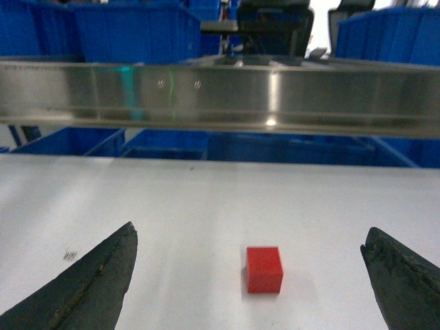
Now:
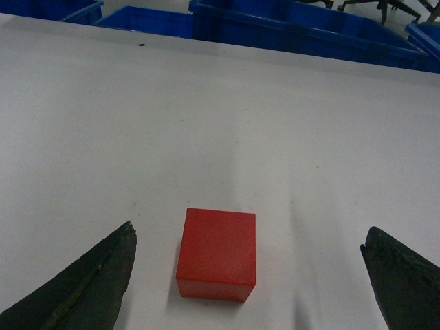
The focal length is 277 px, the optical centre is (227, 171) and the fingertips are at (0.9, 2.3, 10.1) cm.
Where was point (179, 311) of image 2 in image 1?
[248, 299]
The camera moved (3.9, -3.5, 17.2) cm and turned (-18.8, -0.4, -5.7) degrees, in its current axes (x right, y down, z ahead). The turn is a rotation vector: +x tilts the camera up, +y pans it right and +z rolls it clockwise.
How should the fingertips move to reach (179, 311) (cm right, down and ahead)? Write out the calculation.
Same point in image 1: (248, 299)
Lens distortion: small
With the camera's turn undone = (248, 299) rotated by (18.8, 0.4, 5.7) degrees = (241, 202)
Shift in y = 202 - 311 = -109 px
Pixels from centre = 202 - 171 = 31 px
Depth = (focal length · move down - pixels from centre · move ahead) / shift = (277 · (-3.5) - 31 · 17.2) / (-109) = (-969.5 - 533.2) / (-109) = -1502.7 / (-109) = 13.8 cm
Right of the camera = (x - centre x) · depth / focal length = (179 - 227) · 13.8 / 277 = -2.4 cm
Down from the camera = (y - centre y) · depth / focal length = (311 - 171) · 13.8 / 277 = 7.0 cm
From the fingertips = (right, down, depth) - fingertips = (-2.4, 7.0, 13.8) - (0.9, 2.3, 10.1) = (-3.3, 4.7, 3.7) cm
Between the fingers? no
